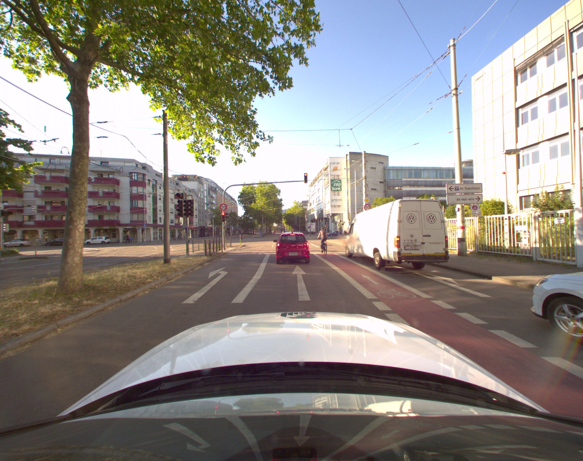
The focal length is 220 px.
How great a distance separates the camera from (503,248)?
1028 centimetres

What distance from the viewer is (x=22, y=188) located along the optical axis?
18.0 meters

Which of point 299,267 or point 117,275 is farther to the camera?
point 299,267

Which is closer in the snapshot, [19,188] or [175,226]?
[19,188]

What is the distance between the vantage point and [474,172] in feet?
97.7

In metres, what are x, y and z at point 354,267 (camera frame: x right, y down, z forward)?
(2.40, 1.56, 8.94)

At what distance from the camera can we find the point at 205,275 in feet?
24.7

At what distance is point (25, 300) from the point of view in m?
4.33

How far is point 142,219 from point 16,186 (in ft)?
98.4

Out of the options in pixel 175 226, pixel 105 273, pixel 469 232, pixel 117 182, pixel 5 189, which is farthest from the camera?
pixel 175 226

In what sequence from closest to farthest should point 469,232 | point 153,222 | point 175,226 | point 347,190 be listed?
point 469,232 < point 153,222 < point 175,226 < point 347,190

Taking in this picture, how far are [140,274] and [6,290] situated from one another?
3085 millimetres

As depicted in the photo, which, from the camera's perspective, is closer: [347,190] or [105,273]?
[105,273]

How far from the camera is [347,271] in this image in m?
8.08

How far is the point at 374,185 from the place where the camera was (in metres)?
69.0

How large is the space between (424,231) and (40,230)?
6366 cm

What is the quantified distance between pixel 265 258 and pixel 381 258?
20.3 ft

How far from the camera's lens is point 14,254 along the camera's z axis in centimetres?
1996

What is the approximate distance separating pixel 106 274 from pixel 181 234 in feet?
219

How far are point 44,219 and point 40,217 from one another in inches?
25.3

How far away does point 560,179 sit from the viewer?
826 inches

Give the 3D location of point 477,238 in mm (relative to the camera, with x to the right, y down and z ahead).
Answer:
(9479, 457, 11387)

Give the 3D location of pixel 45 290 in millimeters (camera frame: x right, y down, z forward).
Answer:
(-5415, 1312, 4733)
